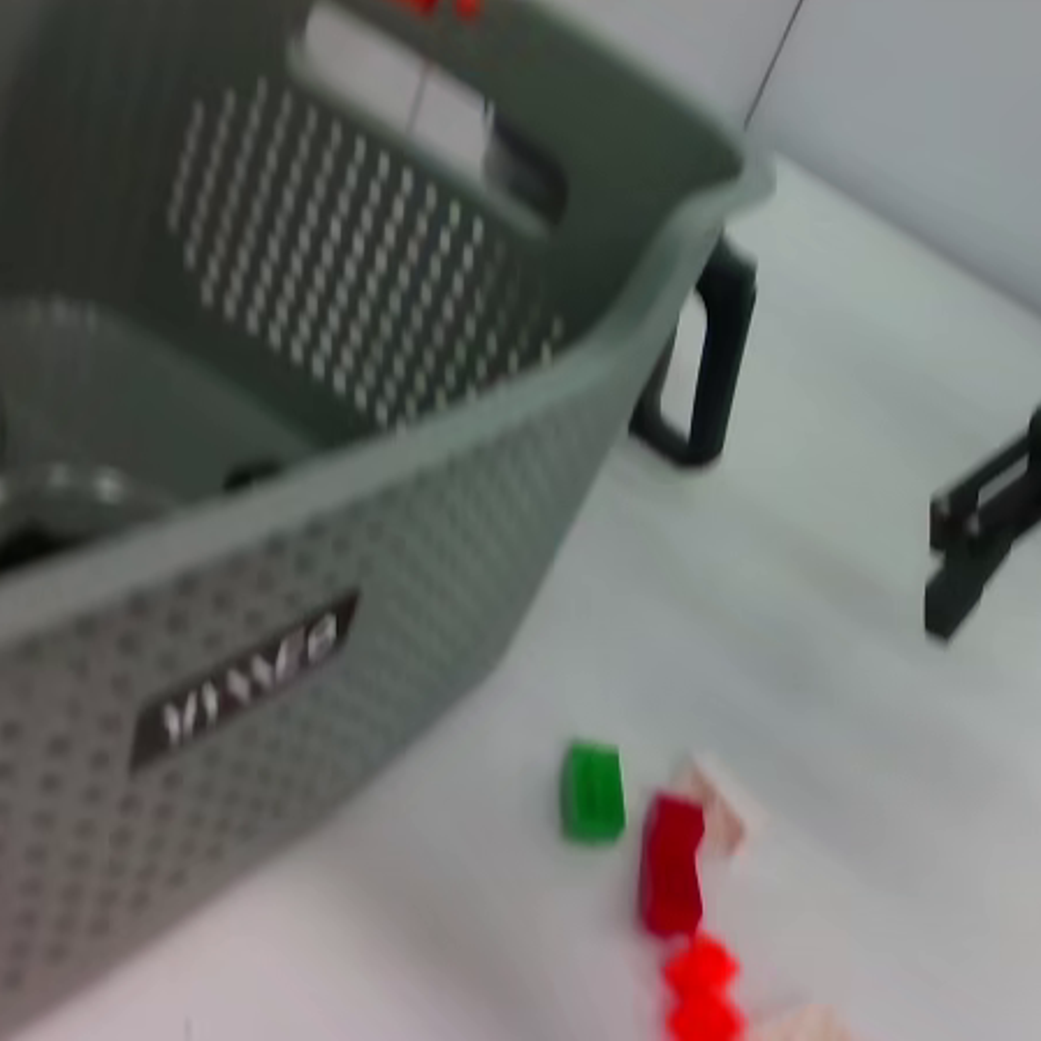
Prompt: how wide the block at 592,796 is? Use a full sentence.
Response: The true width of the block at 592,796 is 1.8cm.

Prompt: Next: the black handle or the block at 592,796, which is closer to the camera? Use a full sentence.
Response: In this photo, of the black handle and the block at 592,796, the one closer to the camera is the block.

